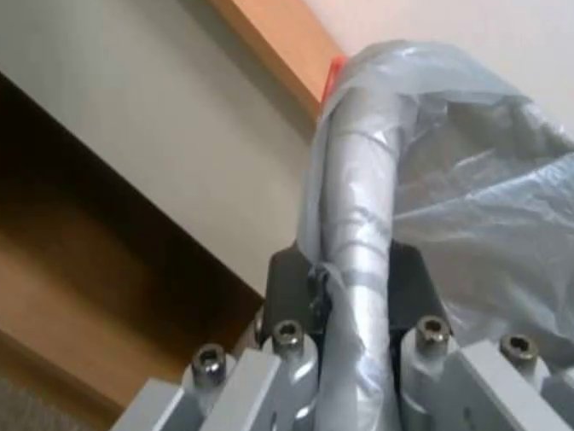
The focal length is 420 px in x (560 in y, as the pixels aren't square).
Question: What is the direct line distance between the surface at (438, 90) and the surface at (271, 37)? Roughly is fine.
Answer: 0.22 metres

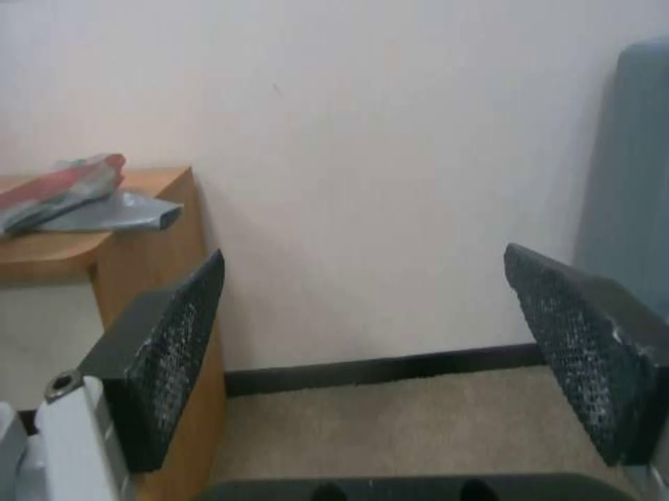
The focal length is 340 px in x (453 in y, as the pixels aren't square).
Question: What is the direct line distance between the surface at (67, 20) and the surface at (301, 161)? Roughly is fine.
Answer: 0.45 metres

